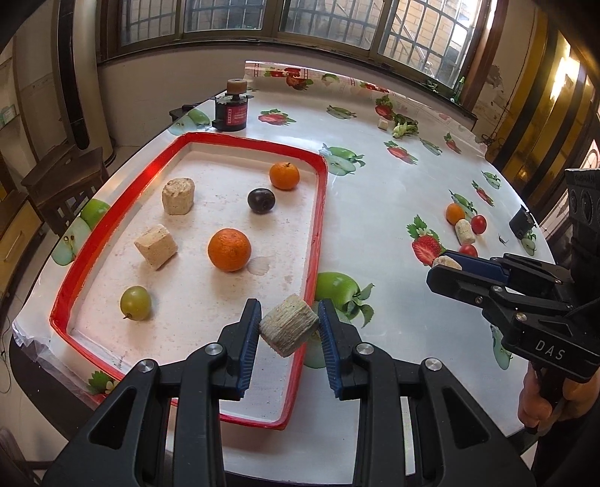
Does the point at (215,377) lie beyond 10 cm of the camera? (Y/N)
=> N
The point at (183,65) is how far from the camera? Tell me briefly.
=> The camera is separated from the point at (183,65) by 105.2 cm.
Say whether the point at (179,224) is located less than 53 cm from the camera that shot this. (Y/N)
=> Y
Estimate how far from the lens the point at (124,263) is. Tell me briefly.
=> The point at (124,263) has a depth from the camera of 18.0 cm.
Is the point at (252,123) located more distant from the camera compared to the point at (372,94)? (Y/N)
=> N
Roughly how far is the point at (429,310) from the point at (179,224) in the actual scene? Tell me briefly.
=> The point at (429,310) and the point at (179,224) are 27.8 cm apart.
